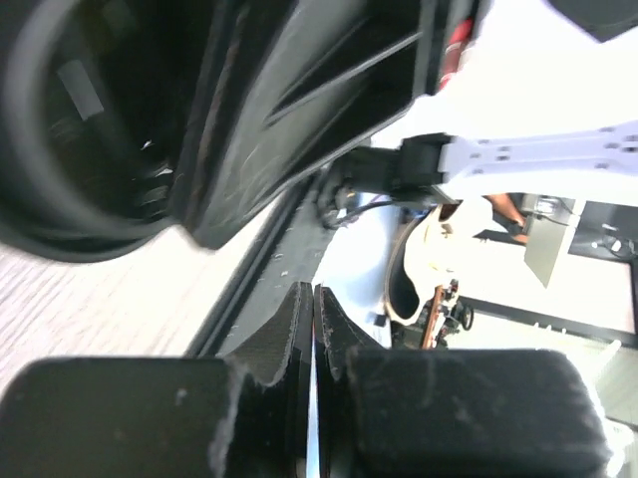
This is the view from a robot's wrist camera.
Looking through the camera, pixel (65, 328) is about 20.5 centimeters away.
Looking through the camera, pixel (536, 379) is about 3.3 centimeters away.
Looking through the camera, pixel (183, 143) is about 9.2 centimeters away.
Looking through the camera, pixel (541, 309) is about 413.7 centimeters away.
